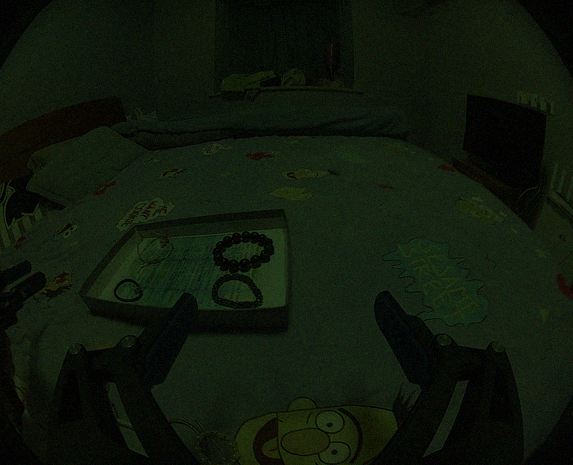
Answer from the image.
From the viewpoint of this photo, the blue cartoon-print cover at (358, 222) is 36.1 centimetres away.
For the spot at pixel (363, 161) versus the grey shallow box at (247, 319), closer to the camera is the grey shallow box at (247, 319).
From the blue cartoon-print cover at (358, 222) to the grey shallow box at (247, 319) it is 25.3 centimetres.
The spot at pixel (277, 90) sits 191.9 centimetres from the camera.
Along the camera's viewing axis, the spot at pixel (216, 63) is 170.4 centimetres out.
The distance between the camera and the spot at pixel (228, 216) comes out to 35.0 centimetres.
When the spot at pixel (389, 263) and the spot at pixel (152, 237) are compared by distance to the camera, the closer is the spot at pixel (389, 263).
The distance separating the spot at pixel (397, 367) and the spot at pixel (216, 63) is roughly 257.9 centimetres.
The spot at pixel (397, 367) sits 15.0 centimetres from the camera.
